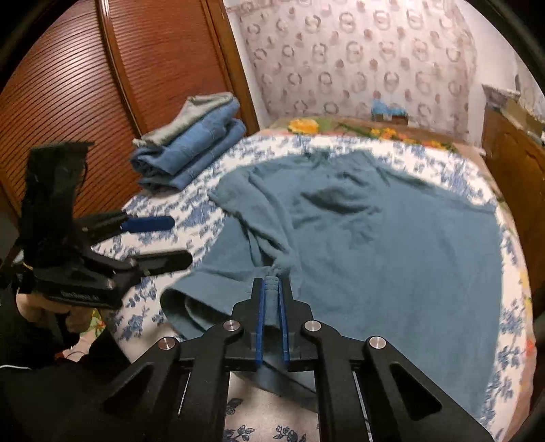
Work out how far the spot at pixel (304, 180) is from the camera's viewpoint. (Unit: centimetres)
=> 23.7
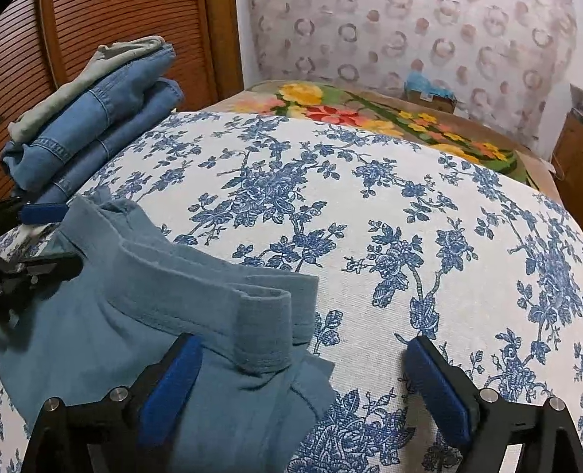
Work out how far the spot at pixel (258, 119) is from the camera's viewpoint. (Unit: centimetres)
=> 28.9
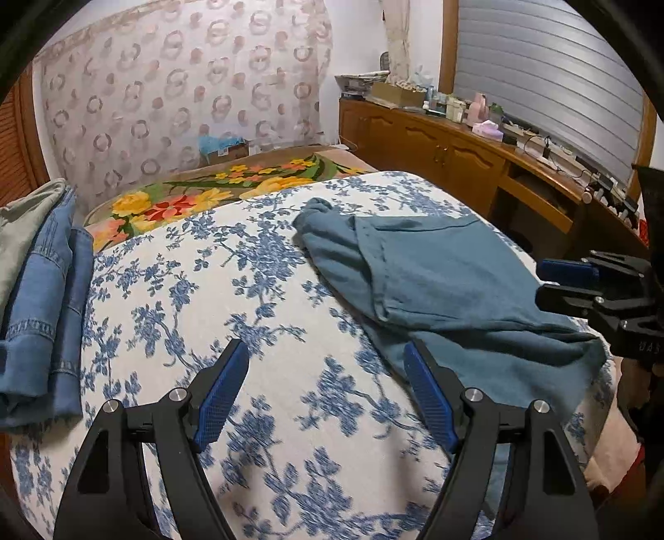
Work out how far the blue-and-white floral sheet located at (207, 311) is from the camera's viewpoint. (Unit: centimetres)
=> 18.6
